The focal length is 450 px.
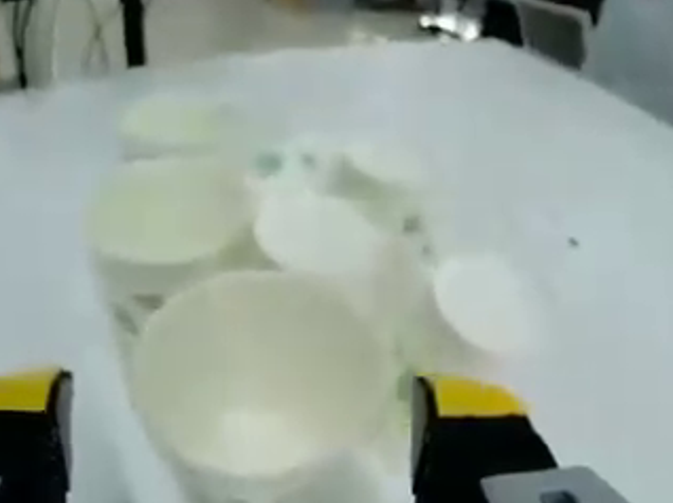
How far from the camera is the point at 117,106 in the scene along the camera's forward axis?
1.385 ft

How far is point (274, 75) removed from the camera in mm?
542

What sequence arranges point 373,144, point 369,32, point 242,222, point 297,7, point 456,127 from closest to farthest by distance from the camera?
point 242,222 → point 373,144 → point 456,127 → point 369,32 → point 297,7

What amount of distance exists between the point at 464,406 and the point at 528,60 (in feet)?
3.058

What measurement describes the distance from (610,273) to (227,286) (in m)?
0.310

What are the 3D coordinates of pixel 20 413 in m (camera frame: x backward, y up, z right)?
(-0.073, -0.037, -0.063)

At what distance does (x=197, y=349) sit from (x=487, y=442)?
0.077 meters

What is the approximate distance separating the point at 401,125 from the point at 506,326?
0.351 meters

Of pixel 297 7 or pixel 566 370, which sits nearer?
pixel 566 370

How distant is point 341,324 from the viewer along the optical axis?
0.398ft

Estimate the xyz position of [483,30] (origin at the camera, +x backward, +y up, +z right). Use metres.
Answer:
(-3.748, 1.990, 1.494)

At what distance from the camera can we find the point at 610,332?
0.852ft

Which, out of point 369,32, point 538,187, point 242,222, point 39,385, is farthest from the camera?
point 369,32

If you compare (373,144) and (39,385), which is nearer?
(39,385)

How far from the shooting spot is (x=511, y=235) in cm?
33.0

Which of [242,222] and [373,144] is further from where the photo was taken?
[373,144]

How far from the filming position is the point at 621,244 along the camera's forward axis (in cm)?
34.1

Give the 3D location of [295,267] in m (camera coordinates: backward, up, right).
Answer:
(-0.153, -0.005, -0.014)

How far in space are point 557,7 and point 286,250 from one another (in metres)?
1.769

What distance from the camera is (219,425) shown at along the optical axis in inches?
4.28

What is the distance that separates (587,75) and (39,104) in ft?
3.236

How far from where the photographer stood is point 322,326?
0.399 ft

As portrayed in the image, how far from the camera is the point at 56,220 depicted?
0.267 m
